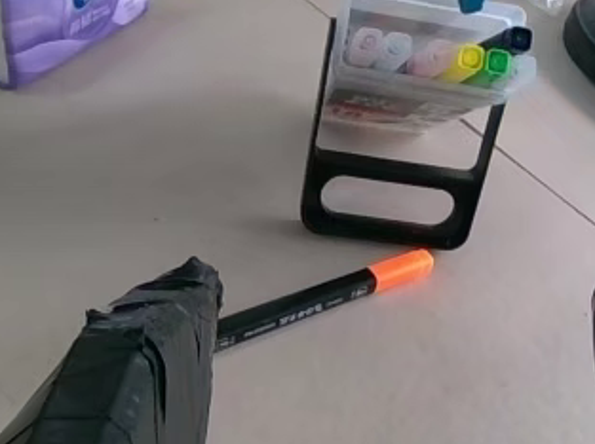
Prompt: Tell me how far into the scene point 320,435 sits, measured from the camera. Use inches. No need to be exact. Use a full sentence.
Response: Along the camera's viewing axis, point 320,435 is 9 in out.

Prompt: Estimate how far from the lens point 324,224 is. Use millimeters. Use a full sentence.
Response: The distance between the lens and point 324,224 is 302 mm.

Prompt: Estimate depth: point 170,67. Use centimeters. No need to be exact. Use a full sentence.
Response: In this image, the depth of point 170,67 is roughly 38 cm.

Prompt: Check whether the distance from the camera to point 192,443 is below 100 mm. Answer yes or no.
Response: Yes

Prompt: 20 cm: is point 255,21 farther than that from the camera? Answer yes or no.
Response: Yes

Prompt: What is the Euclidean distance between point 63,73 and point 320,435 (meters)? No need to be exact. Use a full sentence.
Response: A string stretched from point 63,73 to point 320,435 would measure 0.22 m.

